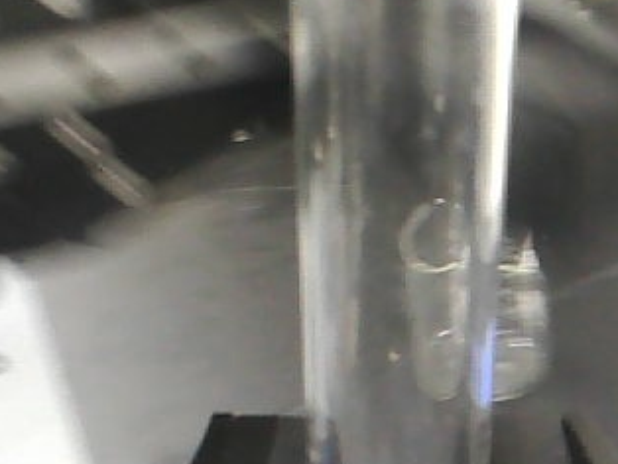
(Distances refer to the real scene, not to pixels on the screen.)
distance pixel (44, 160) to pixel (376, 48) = 98 mm
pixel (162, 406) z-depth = 609 mm
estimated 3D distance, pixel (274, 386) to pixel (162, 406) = 69 mm
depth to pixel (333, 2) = 88 mm
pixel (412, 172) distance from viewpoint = 90 mm
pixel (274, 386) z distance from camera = 605 mm
